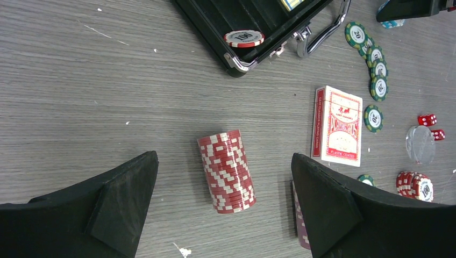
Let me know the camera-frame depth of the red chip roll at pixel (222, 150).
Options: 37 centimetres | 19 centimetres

19 centimetres

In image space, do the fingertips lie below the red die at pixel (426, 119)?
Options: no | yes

yes

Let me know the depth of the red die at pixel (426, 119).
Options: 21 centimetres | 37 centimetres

37 centimetres

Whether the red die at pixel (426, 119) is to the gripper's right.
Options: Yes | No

Yes

